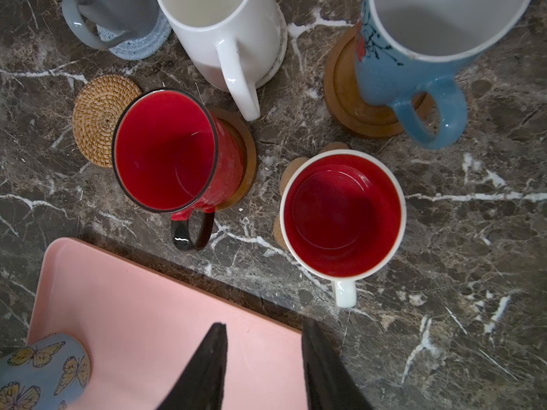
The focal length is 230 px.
### At what distance from the camera does the point at (79,36) appear?
a. 13.2 centimetres
b. 9.3 centimetres
c. 18.8 centimetres
d. 26.7 centimetres
c. 18.8 centimetres

### What's the camera's distance to the point at (73,303)?
a. 18.1 centimetres
b. 28.9 centimetres
c. 46.2 centimetres
b. 28.9 centimetres

### Find the distance between the point at (1,305) and the point at (116,82).
a. 33.6 centimetres
b. 19.8 centimetres
c. 6.8 centimetres
d. 11.6 centimetres
a. 33.6 centimetres

### depth from camera for the point at (387,390)
a. 11.9 centimetres
b. 24.3 centimetres
c. 5.8 centimetres
d. 2.8 centimetres
b. 24.3 centimetres

### What's the camera depth reading for the point at (116,82)?
a. 13.5 centimetres
b. 54.0 centimetres
c. 108.0 centimetres
d. 27.0 centimetres
d. 27.0 centimetres

### What depth does the camera see the point at (361,317) at?
a. 14.2 centimetres
b. 24.5 centimetres
b. 24.5 centimetres

### how far away is the point at (202,327) from the camera in this shot
a. 52.2 centimetres
b. 26.6 centimetres
c. 102.5 centimetres
d. 201.3 centimetres
b. 26.6 centimetres

